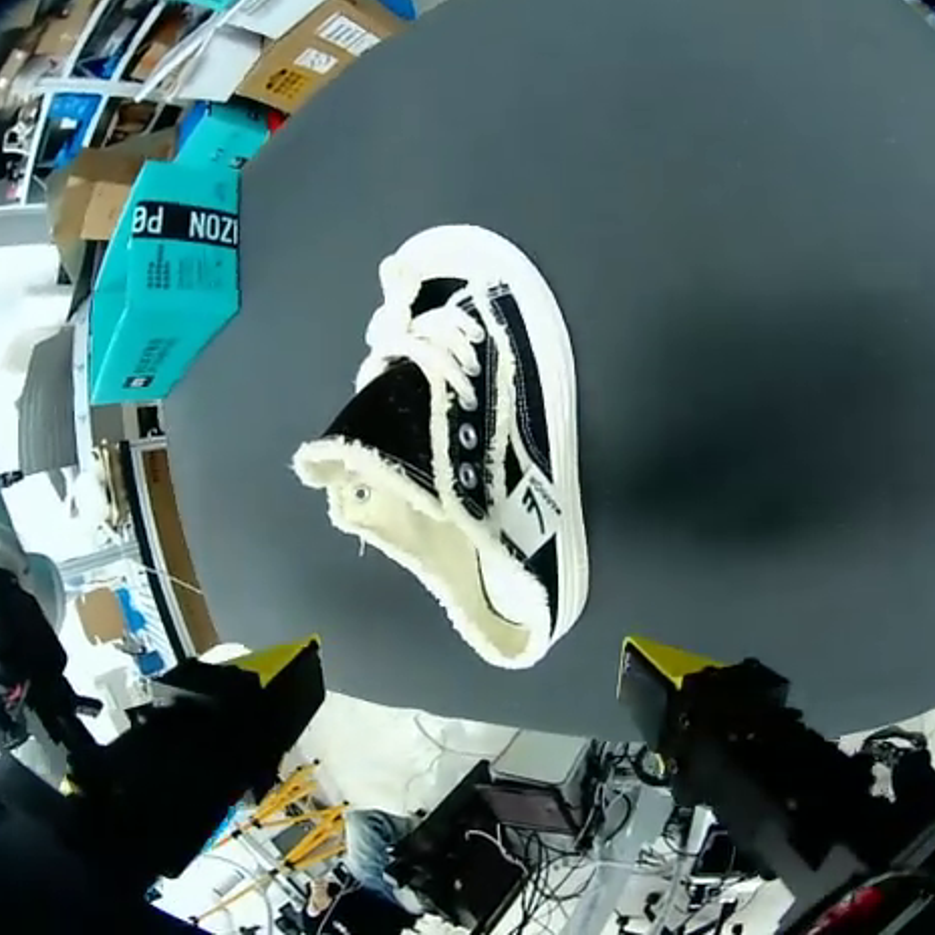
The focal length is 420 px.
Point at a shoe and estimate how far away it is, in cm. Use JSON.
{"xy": [444, 466], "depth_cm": 16.7}
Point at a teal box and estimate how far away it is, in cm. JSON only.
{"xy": [166, 291], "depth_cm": 33.6}
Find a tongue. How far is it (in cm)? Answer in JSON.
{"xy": [385, 420], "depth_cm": 16.6}
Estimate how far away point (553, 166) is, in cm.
21.3
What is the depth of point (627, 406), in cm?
21.9
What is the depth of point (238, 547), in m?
0.497
